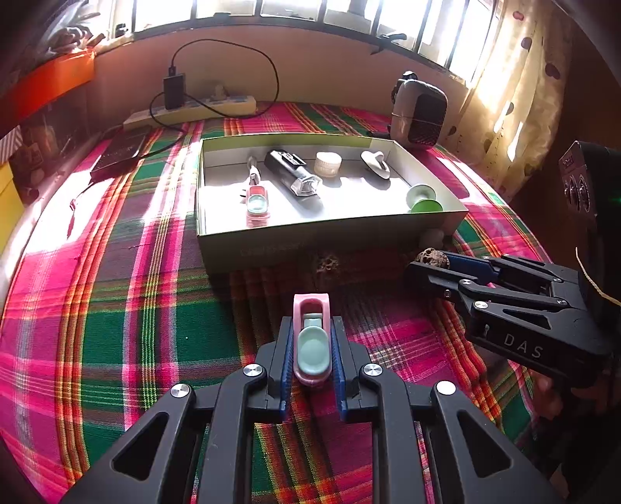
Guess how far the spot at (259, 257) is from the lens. 15.0 cm
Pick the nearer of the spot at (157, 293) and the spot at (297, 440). the spot at (297, 440)
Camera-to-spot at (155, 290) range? 13.4 cm
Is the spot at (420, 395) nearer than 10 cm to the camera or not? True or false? true
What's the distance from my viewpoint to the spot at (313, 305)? 11.7 cm
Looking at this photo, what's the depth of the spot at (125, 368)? 9.8 cm
